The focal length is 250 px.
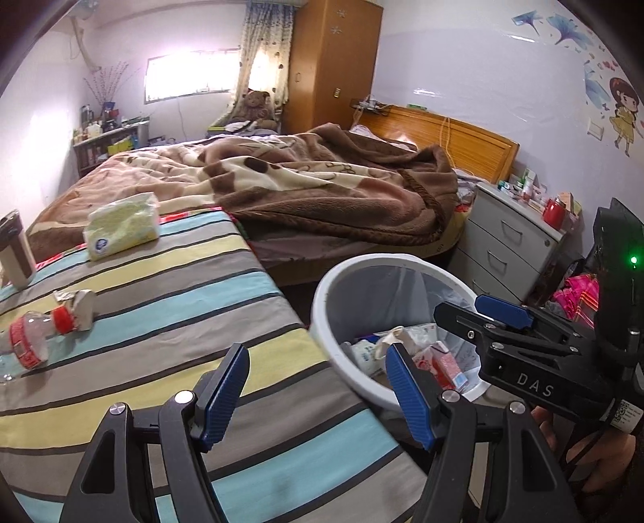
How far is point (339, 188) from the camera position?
0.717 m

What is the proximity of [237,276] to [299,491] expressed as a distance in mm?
239

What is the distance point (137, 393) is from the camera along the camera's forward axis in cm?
15.7

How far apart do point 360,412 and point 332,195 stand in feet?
2.029

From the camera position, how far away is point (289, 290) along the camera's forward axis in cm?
64.8

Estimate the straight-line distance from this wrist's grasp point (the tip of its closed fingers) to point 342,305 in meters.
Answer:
0.197

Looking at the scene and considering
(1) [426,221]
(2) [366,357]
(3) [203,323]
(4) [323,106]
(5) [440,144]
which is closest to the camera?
(3) [203,323]

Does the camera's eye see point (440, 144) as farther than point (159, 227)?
Yes

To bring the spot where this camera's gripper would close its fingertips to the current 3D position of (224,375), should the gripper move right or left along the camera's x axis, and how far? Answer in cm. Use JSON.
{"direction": "left", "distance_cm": 3.7}

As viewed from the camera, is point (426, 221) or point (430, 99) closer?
point (426, 221)

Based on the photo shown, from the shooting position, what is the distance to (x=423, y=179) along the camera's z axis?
2.573ft

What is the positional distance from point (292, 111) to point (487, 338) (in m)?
2.522

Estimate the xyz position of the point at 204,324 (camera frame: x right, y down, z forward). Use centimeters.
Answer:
(-11.6, 4.3, 22.9)

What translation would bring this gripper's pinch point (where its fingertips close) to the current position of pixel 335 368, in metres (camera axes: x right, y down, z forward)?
(0.014, 0.042, 0.081)

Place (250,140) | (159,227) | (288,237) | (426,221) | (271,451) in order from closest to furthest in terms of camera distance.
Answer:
(271,451)
(159,227)
(288,237)
(426,221)
(250,140)

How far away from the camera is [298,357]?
8.52 inches

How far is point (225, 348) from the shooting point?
21.1cm

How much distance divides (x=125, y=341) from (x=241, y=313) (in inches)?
5.28

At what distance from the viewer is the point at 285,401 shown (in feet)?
0.598

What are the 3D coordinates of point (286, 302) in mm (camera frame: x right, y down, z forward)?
(-37, 23, 271)

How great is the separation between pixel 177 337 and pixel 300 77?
7.800 ft

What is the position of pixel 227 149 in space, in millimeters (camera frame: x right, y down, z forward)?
(-328, -473, 747)

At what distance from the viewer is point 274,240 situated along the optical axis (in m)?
0.538

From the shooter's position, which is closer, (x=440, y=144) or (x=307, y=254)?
(x=307, y=254)

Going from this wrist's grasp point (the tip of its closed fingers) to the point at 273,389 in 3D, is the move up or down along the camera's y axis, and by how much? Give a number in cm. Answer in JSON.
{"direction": "down", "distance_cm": 5.4}

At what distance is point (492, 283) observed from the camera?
80.1cm

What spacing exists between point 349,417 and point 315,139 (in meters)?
1.136
